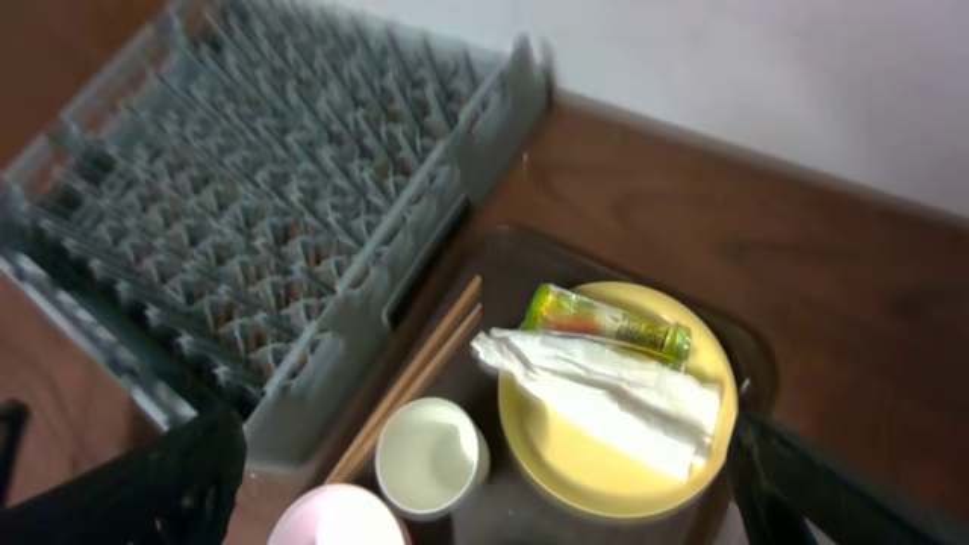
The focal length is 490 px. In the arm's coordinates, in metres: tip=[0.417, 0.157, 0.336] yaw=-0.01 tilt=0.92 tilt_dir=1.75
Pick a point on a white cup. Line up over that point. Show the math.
White cup: pixel (432, 447)
Where the gripper would land: (583, 503)
Offset right in the image ~ -0.113 m
Offset up in the image ~ 0.040 m
Image right, in the arm's axes = (cos(yaw), sin(yaw)) = (cos(-0.01), sin(-0.01)) = (1.000, -0.010)
Image up, in the arm's axes = (-sin(yaw), cos(yaw)) = (0.010, 1.000)
Move = offset right * image right + offset up * image up = -0.113 * (1.000, -0.010) + 0.040 * (0.010, 1.000) = (-0.113, 0.041) m
New position = tip + move = (0.417, 0.157) + (-0.113, 0.041) = (0.304, 0.198) m
Length of the move = sqrt((-0.113)**2 + 0.041**2) = 0.120 m
Lined up before moving (within 0.02 m)? 0.120 >= 0.02, so no
